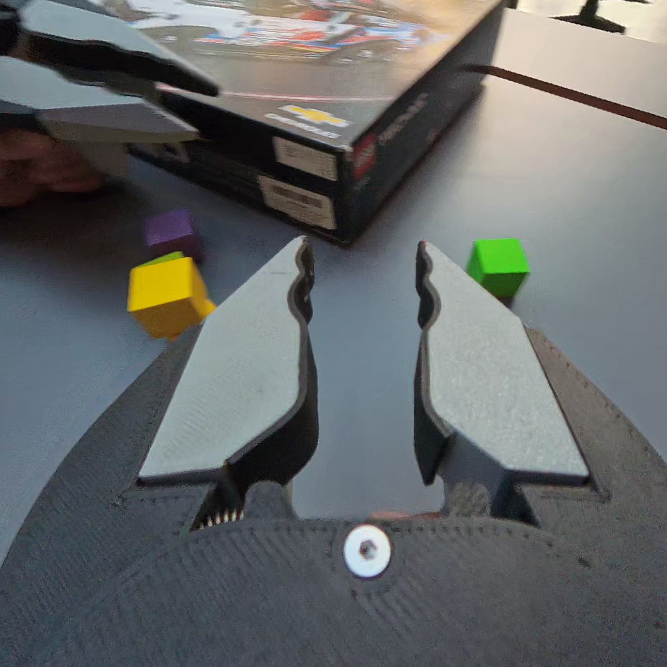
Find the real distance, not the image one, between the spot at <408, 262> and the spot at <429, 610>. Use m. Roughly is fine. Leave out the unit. 0.21
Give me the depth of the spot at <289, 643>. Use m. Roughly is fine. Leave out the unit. 0.05
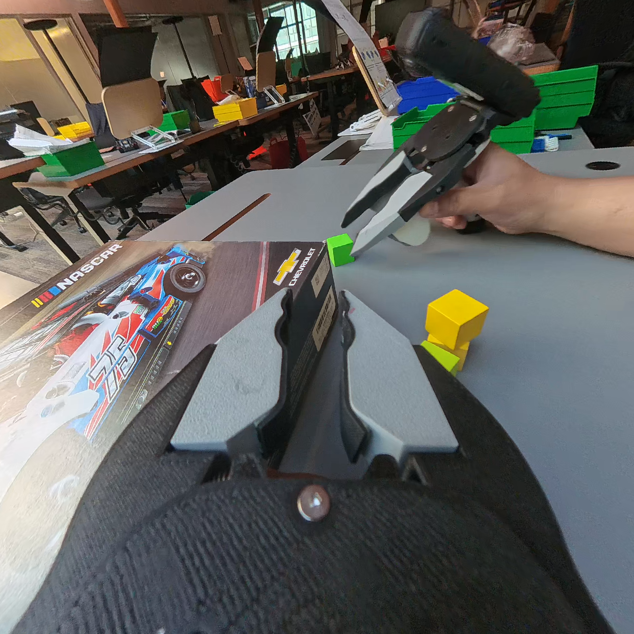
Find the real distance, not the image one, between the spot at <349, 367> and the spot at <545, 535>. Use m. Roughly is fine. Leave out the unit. 0.05
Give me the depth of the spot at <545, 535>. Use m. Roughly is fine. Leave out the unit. 0.05
